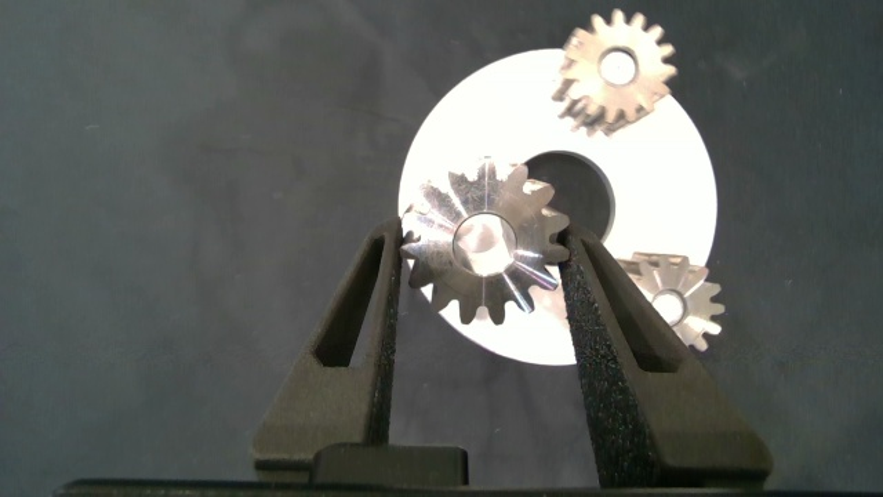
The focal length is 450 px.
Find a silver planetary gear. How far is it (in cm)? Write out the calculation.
Pixel: (617, 73)
Endpoints: (587, 31), (638, 117)
Size in the image = √((638 - 587)² + (117 - 31)²) = 100 px
Physical size ≈ 4.0 cm
Distance = focal length × physical size / size in the image = 450 × 4.0 / 100 = 18.0 cm
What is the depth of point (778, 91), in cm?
20.4
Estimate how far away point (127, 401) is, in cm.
21.0
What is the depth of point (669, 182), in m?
0.20
